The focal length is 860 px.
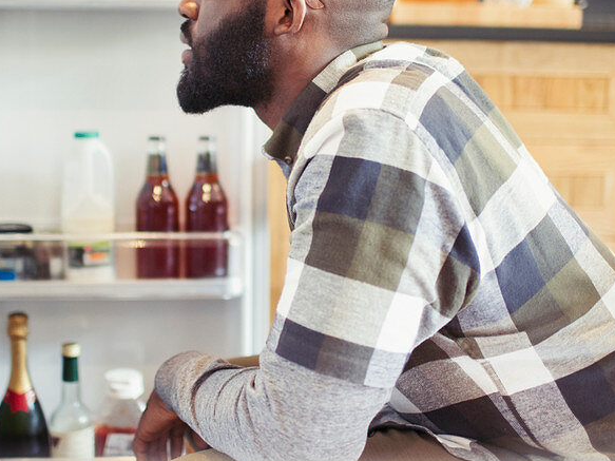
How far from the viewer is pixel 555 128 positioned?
5.94 feet

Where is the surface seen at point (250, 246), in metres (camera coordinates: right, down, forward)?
(-0.10, 0.03, 1.45)

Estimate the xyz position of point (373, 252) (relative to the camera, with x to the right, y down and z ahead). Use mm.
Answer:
(51, 17, 666)

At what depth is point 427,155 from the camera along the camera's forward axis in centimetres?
69

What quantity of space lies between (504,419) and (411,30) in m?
1.10

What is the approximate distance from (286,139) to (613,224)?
1176 mm

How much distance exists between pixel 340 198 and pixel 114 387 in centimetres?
91

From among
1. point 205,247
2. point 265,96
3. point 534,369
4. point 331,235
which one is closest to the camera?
point 331,235

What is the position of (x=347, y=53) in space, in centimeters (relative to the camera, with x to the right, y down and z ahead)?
(4, -18, 88)

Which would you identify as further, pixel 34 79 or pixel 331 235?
pixel 34 79

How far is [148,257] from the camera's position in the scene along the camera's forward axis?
1.44m

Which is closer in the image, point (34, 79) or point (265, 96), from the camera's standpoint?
point (265, 96)

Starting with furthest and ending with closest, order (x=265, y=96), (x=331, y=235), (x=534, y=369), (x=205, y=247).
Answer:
(x=205, y=247), (x=265, y=96), (x=534, y=369), (x=331, y=235)

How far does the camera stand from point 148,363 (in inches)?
62.5

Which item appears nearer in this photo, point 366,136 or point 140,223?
point 366,136

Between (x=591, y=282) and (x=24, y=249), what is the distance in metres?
0.93

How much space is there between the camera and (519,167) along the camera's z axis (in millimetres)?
782

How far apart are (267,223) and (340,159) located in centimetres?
75

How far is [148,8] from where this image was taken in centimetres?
140

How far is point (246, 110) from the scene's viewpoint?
4.63 feet

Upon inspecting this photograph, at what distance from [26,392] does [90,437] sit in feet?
0.43

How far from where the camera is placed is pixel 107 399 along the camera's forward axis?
1500 millimetres

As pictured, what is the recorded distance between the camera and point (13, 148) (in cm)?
150
